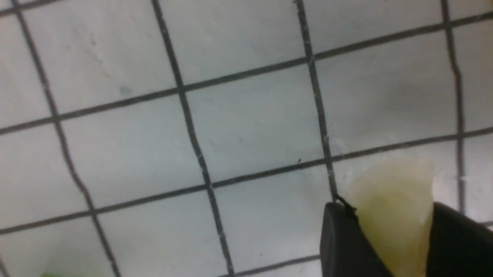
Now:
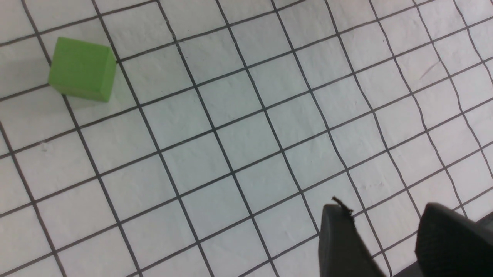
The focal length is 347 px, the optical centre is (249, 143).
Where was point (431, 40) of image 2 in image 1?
out of view
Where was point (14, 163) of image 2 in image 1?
out of view
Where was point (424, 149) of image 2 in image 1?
out of view
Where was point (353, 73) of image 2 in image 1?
out of view
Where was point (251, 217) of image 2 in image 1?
out of view
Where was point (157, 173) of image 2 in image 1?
out of view
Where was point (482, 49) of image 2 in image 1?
out of view
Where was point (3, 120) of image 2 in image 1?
out of view
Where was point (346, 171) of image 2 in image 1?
out of view
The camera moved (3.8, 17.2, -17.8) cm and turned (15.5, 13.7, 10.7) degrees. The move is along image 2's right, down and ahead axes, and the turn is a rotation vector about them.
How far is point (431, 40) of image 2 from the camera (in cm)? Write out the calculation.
Match in image 1: out of view, so can't triangulate
Depth ≈ 37.0 cm
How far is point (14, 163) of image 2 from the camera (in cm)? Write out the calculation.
Match in image 1: out of view, so can't triangulate
Depth ≈ 25.5 cm
